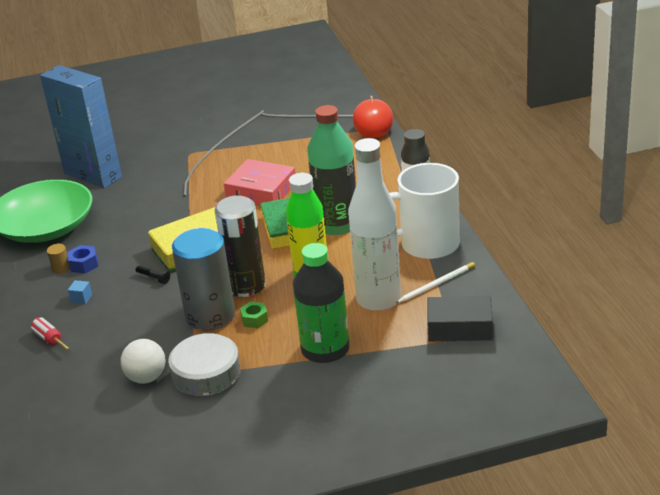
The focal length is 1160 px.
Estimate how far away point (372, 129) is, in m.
1.858
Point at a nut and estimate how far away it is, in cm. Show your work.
Position in the image: (254, 314)
Edges: (242, 317), (266, 313)
Size in pixels = sqrt((266 - 242)^2 + (317 - 313)^2) = 24 px
Actual size ≈ 3.2 cm
Distance from the camera = focal length * actual size / size in pixels = 1160 * 3.2 / 24 = 154.7 cm
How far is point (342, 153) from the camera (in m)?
1.600
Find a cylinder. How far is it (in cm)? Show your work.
Position in the image: (58, 258)
Edges: (54, 244), (62, 273)
Size in pixels = sqrt((62 - 54)^2 + (273 - 244)^2) = 30 px
Actual size ≈ 4.2 cm
Distance from the camera = focal length * actual size / size in pixels = 1160 * 4.2 / 30 = 162.4 cm
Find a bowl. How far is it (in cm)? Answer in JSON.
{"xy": [43, 210], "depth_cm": 178.4}
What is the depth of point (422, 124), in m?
3.694
